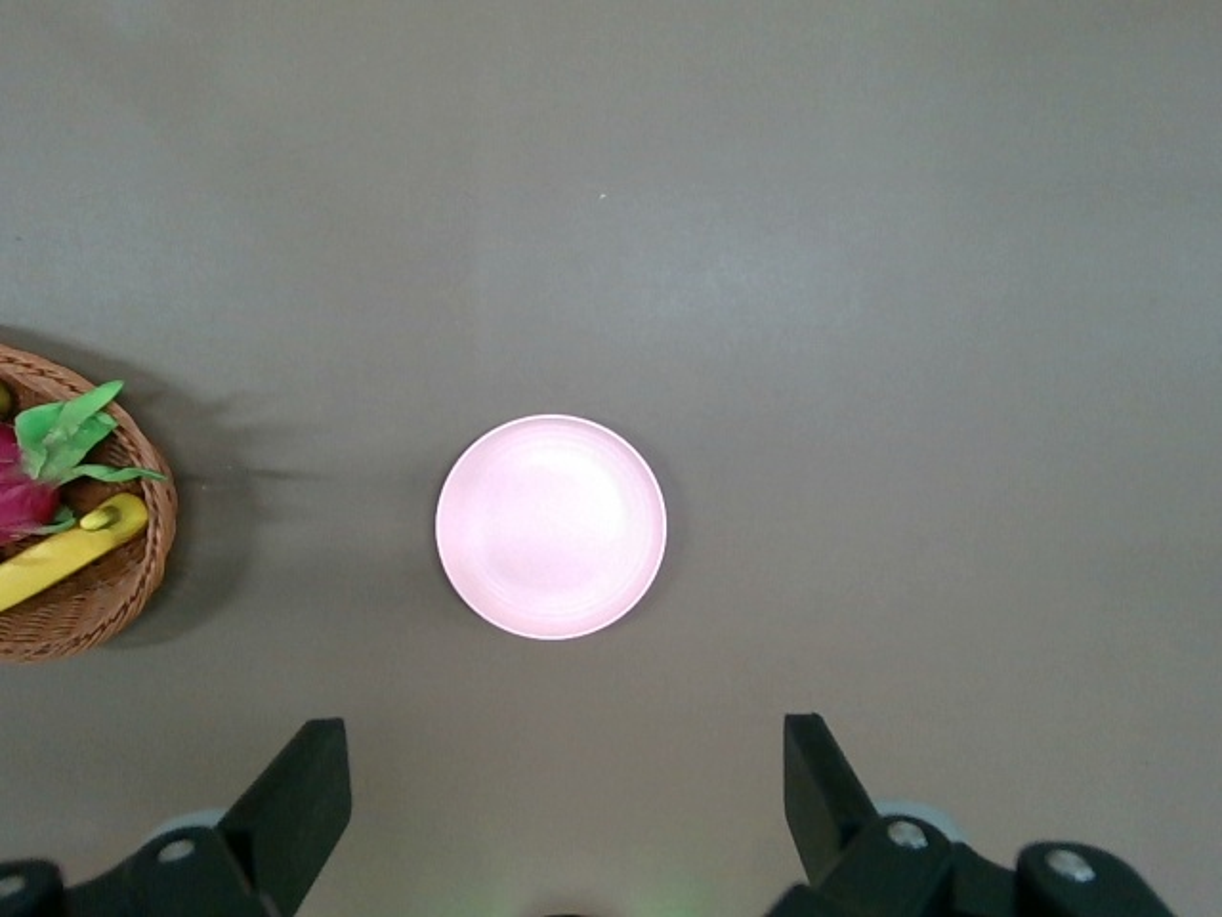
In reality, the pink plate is 0.20 m wide.
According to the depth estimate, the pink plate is 0.65 m from the camera.
